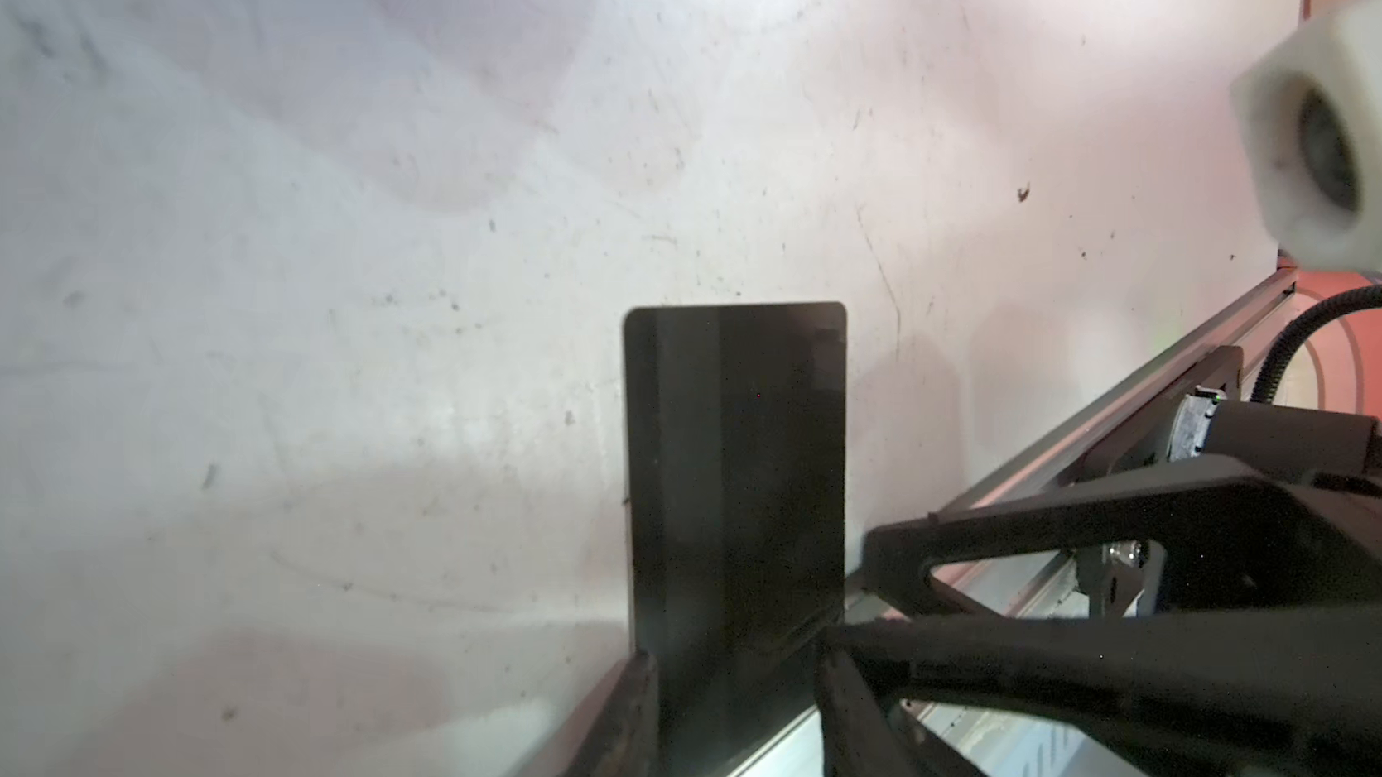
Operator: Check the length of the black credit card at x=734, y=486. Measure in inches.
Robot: 3.5 inches.
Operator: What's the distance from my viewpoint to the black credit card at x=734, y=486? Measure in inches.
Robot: 4.2 inches.
